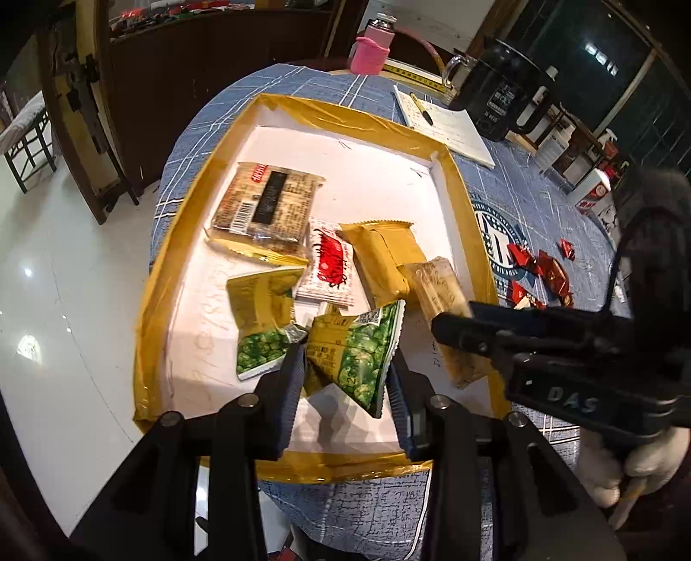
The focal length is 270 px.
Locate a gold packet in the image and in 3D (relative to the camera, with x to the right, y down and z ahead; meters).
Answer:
[383,255], at (0.026, -0.017, 0.180)

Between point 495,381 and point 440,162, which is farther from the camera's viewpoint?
point 440,162

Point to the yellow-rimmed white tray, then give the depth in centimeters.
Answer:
(181, 241), 14.3 centimeters

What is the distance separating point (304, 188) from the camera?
20.2cm

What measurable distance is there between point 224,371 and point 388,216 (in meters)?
0.19

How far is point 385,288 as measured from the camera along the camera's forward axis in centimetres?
17.3

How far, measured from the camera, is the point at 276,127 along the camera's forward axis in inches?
10.21

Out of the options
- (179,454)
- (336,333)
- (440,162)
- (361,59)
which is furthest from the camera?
(361,59)

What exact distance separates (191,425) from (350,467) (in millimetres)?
87

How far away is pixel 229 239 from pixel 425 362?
0.17m

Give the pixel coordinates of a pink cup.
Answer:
(370, 52)

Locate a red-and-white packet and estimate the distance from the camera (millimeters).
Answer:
(329, 263), 181 millimeters

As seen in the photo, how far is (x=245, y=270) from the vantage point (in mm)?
174

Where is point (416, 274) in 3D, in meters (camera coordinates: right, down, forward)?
(0.046, -0.004, 0.168)

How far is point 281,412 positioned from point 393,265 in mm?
126

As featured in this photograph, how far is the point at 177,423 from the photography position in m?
0.06

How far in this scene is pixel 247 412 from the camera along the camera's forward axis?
6.9cm

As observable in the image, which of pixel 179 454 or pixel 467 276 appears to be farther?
pixel 467 276

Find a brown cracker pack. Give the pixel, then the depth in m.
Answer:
(268, 207), 0.182 m

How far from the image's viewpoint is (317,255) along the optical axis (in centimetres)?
18.1

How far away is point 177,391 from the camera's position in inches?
4.96

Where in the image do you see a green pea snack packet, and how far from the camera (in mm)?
(358, 350), 108 mm

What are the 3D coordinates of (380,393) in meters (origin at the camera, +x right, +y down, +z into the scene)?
(0.014, 0.043, 0.095)
